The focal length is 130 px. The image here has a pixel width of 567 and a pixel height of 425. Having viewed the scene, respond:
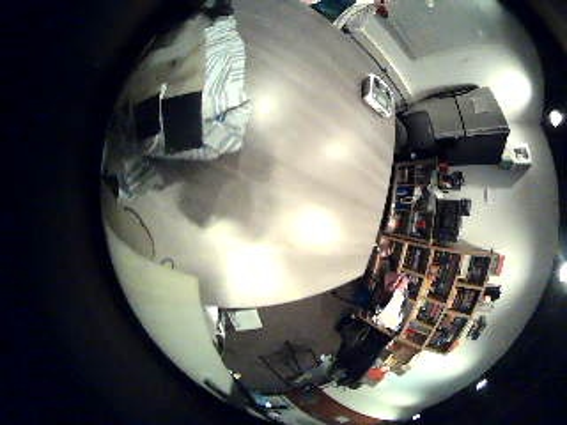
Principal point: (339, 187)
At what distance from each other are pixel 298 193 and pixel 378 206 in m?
0.340

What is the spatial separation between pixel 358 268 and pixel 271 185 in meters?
0.420

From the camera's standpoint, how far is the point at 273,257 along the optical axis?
10.26 inches

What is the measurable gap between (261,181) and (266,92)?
0.210 metres

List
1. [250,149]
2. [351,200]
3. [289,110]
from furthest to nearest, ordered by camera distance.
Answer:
1. [351,200]
2. [289,110]
3. [250,149]

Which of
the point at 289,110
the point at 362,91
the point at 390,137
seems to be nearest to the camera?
the point at 289,110

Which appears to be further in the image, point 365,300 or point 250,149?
point 365,300

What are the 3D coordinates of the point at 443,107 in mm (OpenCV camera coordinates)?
(1502, -1161, 1415)

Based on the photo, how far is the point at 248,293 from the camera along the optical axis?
21.0cm

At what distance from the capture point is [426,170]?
1.940 meters

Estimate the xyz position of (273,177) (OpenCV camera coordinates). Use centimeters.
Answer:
(-14.3, -2.0, 26.8)

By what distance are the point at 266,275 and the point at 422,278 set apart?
6.892 feet

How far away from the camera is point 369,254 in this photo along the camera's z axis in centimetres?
49.2

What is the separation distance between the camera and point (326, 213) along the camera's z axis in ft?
1.181

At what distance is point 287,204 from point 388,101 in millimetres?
597

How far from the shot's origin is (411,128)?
1.283 meters

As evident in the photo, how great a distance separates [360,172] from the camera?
45.2cm

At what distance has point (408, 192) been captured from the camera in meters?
1.959

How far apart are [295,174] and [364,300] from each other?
197.0cm

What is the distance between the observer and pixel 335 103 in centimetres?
38.1

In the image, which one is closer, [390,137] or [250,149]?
[250,149]

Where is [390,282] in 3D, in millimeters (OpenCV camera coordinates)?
(504, 951, 1098)

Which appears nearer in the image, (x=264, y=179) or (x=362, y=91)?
(x=264, y=179)
